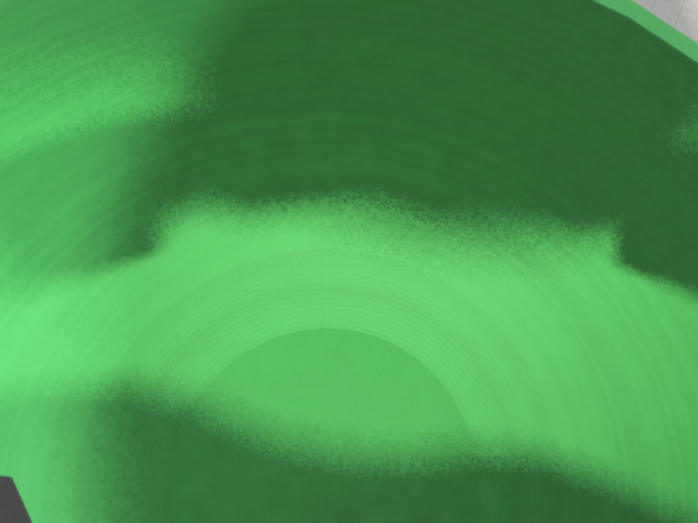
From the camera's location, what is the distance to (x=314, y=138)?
14.1 centimetres

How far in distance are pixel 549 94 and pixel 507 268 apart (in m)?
0.045

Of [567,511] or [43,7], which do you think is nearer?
[43,7]

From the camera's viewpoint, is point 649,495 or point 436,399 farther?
point 436,399

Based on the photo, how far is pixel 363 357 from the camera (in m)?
0.163

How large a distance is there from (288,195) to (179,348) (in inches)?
1.72

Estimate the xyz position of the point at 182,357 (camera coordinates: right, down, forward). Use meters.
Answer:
(-0.039, 0.022, 0.156)

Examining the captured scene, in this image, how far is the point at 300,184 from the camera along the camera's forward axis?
14.8 cm

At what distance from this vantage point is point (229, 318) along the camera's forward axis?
0.158 meters

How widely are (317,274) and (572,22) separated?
82mm

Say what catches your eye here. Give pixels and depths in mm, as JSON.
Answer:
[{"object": "bowl", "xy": [361, 265], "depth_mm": 162}]

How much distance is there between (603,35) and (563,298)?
0.207ft

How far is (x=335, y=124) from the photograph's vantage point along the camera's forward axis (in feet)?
0.455

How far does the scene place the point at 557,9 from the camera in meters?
0.106

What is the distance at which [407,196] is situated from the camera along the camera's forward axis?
0.495 feet

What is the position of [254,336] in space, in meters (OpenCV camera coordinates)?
(-0.023, 0.018, 0.160)

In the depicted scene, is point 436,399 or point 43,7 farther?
point 436,399

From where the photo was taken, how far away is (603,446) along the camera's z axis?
149mm
